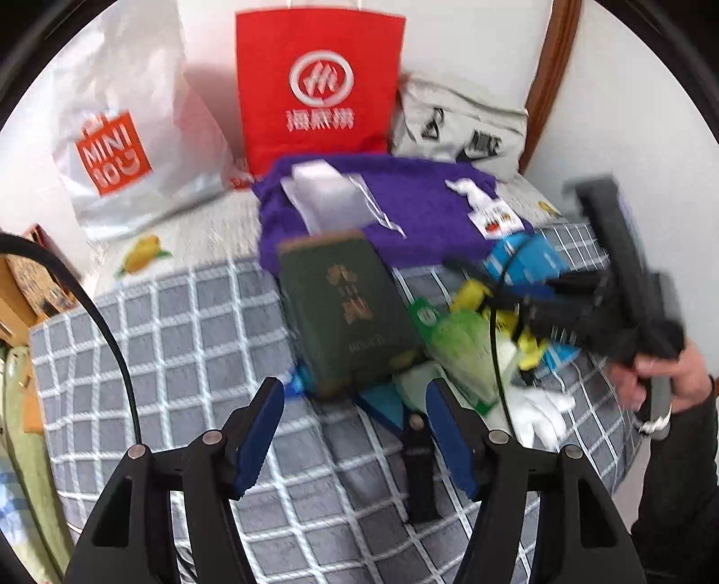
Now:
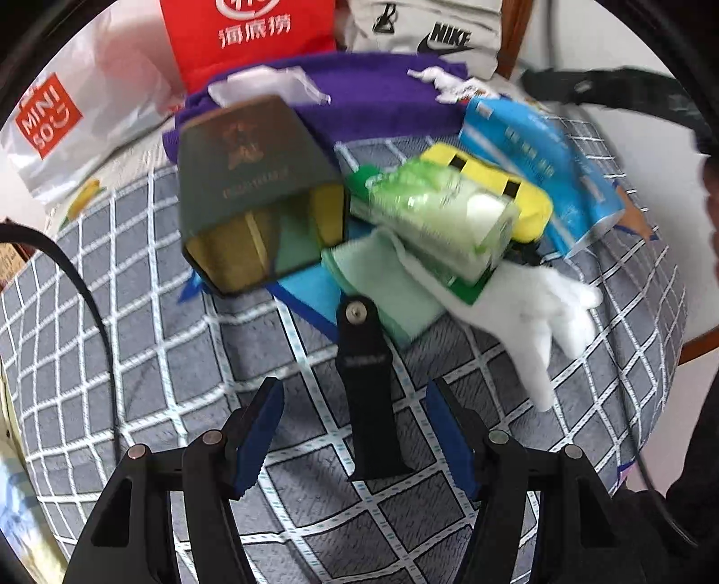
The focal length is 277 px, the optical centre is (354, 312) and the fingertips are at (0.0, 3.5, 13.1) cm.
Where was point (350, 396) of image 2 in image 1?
[408, 474]
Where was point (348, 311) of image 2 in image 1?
[411, 420]
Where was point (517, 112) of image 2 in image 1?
[535, 252]
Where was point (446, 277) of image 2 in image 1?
[472, 399]
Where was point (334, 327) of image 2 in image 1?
[400, 431]
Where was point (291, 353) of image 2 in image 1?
[371, 446]
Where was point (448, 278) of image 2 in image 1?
[473, 400]
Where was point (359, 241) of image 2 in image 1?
[418, 370]
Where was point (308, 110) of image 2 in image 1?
[377, 240]
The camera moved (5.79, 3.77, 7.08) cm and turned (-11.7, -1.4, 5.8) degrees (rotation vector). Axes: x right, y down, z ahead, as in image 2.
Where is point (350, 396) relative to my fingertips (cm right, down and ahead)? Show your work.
Match in image 1: (408, 474)
Lens distortion: too large to triangulate
Depth ≈ 13.0 cm
Right of the camera ≈ -0.2 cm
Down from the camera ≈ 4.1 cm
Offset = (right, down, depth) − fingertips = (-0.2, 4.1, 13.0) − (0.0, 3.5, 13.1) = (-0.2, 0.6, -0.1) cm
Is that point where the fingertips would close? yes
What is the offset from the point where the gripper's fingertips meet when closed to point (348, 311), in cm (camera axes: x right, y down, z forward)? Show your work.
Match in image 1: (411, 420)
Lens distortion: too large to triangulate
Depth ≈ 13.9 cm
Right of the camera = (x − centre x) × depth / focal length = (348 − 354) × 13.9 / 277 = -0.3 cm
Down from the camera = (y − centre y) × depth / focal length = (311 − 312) × 13.9 / 277 = -0.1 cm
Offset = (right, down, depth) − fingertips = (-0.3, -0.1, 13.9) − (0.0, 3.5, 13.1) = (-0.3, -3.6, 0.8) cm
Is that point where the fingertips would close? no
